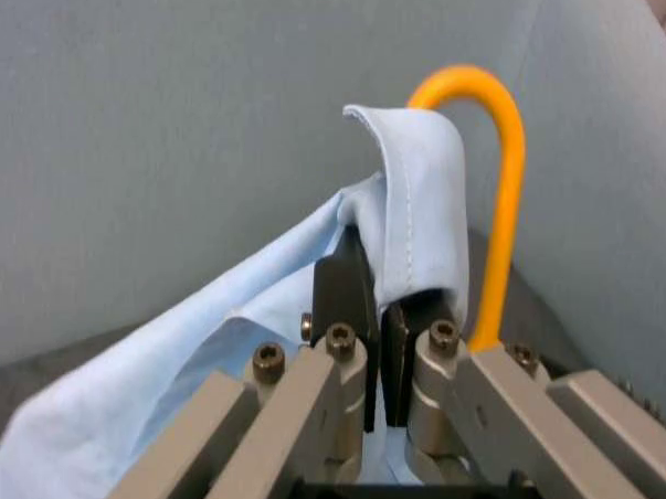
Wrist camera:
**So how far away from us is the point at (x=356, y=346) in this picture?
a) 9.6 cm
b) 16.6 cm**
a

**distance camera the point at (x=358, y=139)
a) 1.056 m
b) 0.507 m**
b

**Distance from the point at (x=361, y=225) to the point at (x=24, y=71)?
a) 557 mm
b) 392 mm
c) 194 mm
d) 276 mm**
b

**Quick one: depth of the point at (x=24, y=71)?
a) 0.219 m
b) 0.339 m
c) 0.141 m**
b

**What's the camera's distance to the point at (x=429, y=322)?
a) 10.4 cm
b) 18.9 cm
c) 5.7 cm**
a

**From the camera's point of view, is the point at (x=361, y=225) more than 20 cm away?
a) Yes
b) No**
b

